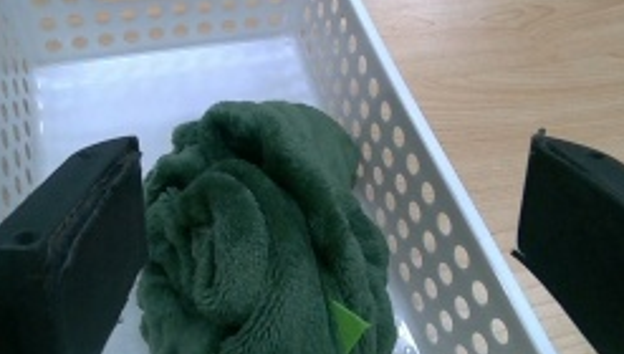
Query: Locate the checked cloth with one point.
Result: This image doesn't seem to have a checked cloth in it.
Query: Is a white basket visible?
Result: yes
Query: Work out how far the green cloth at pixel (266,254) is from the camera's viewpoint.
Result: approx. 157mm
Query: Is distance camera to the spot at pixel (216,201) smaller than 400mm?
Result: yes
